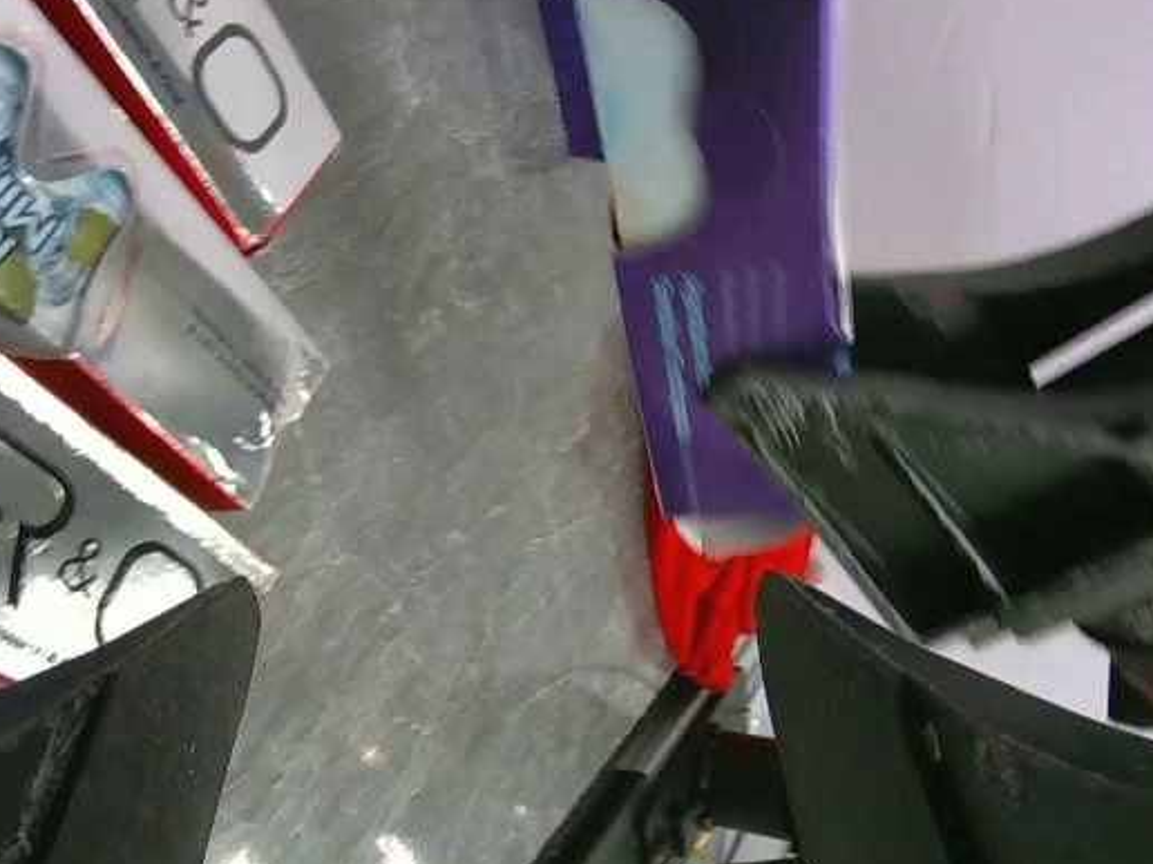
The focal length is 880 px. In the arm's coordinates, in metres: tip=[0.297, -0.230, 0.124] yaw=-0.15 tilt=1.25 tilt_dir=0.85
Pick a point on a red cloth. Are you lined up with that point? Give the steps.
Red cloth: pixel (707, 597)
Where the gripper would land, going straight down: (98, 578)
Offset right in the picture ≈ 0.395 m
Offset up in the picture ≈ -0.033 m
Picture right, in the arm's axes = (cos(yaw), sin(yaw)) = (cos(-0.15), sin(-0.15)) = (0.989, -0.149)
Picture up, in the arm's axes = (-sin(yaw), cos(yaw)) = (0.149, 0.989)
Move = offset right × picture right + offset up × picture up = 0.395 × (0.989, -0.149) + (-0.033) × (0.149, 0.989) = (0.386, -0.091) m
New position = tip + move = (0.297, -0.230) + (0.386, -0.091) = (0.683, -0.321) m
Length of the move = √(0.386² + (-0.091)²) = 0.397 m
Lined up (within 0.02 m)? 0.397 ≥ 0.02, so no
